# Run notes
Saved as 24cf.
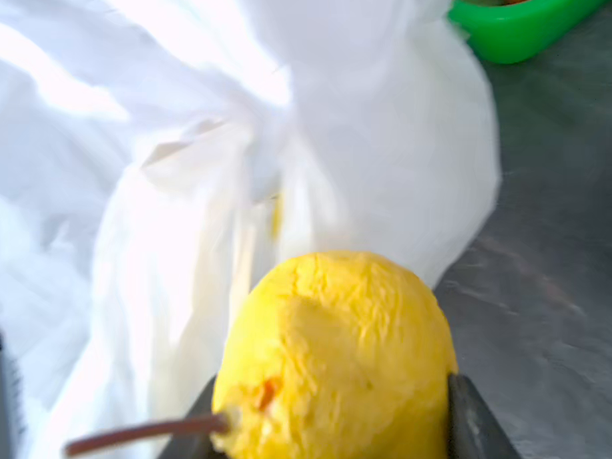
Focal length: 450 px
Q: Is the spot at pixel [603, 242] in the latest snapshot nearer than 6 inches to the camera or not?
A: No
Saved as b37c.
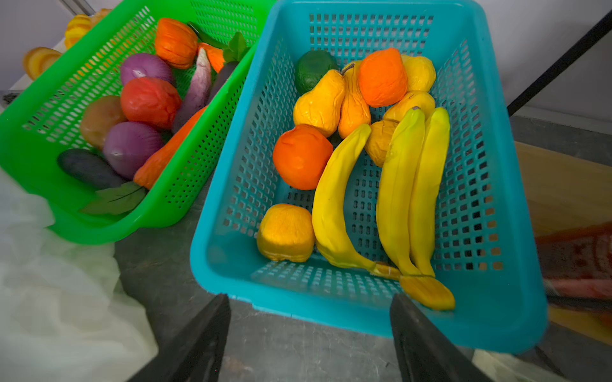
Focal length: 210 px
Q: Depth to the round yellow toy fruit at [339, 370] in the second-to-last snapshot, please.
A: 3.1 inches
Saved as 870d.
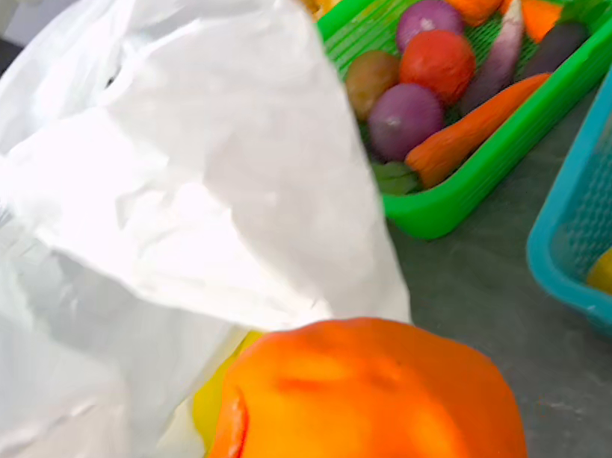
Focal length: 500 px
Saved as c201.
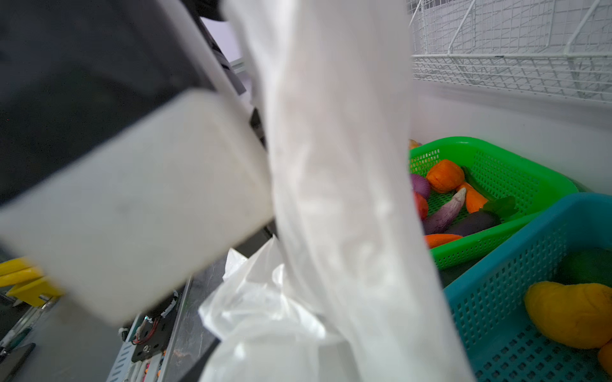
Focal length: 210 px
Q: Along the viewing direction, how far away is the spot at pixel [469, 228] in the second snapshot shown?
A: 8.1 inches
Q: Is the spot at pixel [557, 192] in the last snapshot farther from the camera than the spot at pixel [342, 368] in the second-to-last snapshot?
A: Yes
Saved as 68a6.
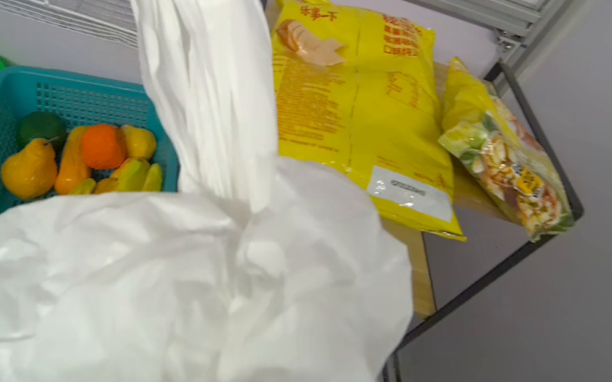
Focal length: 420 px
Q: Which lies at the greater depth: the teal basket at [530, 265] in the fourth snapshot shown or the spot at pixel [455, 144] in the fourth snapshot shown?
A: The spot at pixel [455, 144] in the fourth snapshot shown
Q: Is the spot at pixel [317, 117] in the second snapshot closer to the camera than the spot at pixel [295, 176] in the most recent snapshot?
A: No
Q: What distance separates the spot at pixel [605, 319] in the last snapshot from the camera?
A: 17.5 inches
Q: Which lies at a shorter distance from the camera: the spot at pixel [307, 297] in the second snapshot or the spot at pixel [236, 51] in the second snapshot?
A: The spot at pixel [307, 297] in the second snapshot
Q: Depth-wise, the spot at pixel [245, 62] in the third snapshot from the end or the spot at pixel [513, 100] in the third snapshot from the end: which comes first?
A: The spot at pixel [245, 62] in the third snapshot from the end
